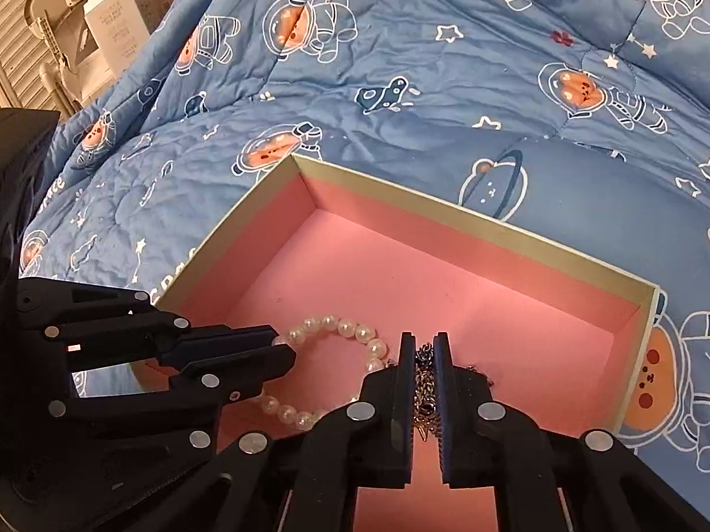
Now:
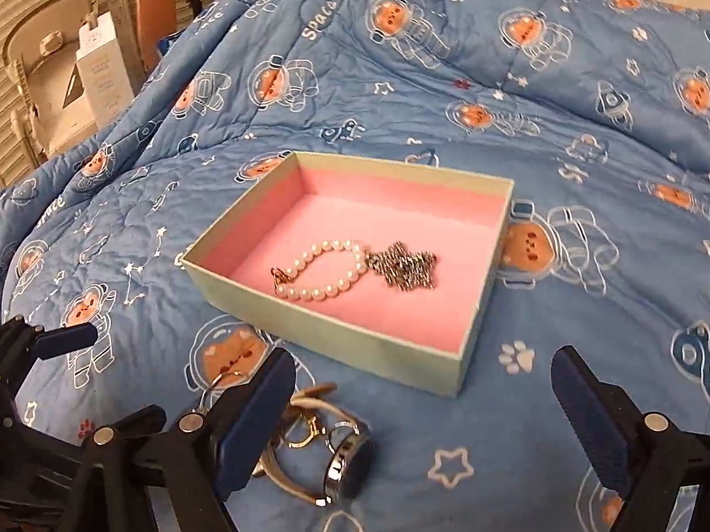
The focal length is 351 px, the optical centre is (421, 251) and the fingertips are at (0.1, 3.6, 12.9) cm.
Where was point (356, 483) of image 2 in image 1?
out of view
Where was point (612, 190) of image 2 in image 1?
out of view
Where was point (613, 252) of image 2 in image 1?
out of view
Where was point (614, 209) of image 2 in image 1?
out of view
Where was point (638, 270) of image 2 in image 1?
out of view
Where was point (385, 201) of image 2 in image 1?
[432, 249]
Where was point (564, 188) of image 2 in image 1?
out of view
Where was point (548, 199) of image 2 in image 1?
[688, 288]
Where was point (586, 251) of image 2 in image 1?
out of view
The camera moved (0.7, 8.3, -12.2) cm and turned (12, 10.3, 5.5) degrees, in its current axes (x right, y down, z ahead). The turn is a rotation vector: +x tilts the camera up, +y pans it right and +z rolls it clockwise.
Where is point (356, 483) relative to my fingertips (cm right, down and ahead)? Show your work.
In image 1: out of view, so can't triangulate
Depth ≈ 14.5 cm
Right of the camera ≈ -3.2 cm
Down from the camera ≈ 11.6 cm
Offset = (right, down, depth) - fingertips = (-3.2, 11.6, 14.5) - (0.1, 3.6, 12.9) = (-3.3, 8.0, 1.6) cm
Between the fingers? no
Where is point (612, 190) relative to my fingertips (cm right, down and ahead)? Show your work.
In image 1: out of view, so can't triangulate
Depth ≈ 27.8 cm
Right of the camera ≈ 17.1 cm
Down from the camera ≈ -5.5 cm
Offset = (right, down, depth) - fingertips = (17.1, -5.5, 27.8) - (0.1, 3.6, 12.9) = (17.0, -9.1, 14.9) cm
Between the fingers? no
